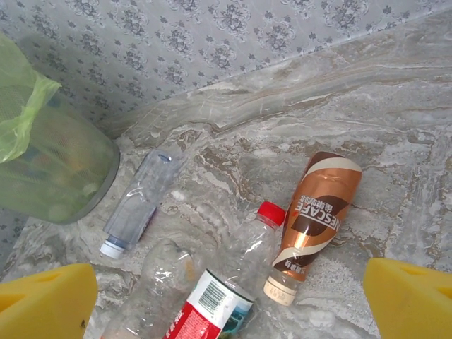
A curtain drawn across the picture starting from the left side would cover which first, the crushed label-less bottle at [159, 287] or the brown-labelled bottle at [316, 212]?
the crushed label-less bottle

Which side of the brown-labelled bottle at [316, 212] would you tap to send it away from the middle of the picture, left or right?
left

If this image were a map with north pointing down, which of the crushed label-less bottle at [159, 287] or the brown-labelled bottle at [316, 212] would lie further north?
the crushed label-less bottle

